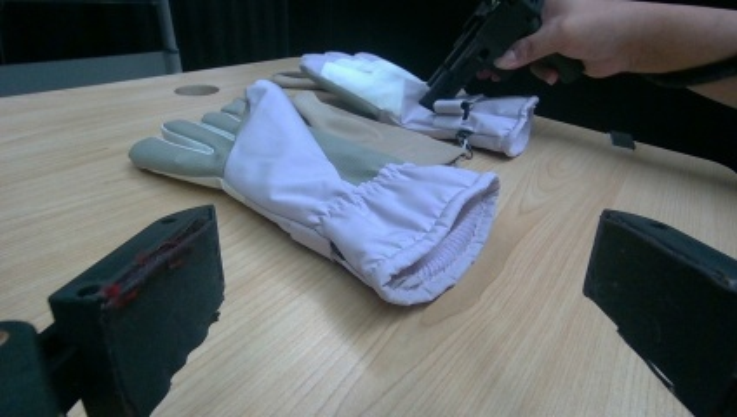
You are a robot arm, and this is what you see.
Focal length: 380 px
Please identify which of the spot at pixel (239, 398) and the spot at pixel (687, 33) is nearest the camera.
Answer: spot at pixel (239, 398)
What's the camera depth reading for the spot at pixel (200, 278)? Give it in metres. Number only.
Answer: 0.078
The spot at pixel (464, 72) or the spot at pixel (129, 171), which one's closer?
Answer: spot at pixel (129, 171)
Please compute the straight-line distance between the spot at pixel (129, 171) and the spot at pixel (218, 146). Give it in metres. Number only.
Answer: 0.073
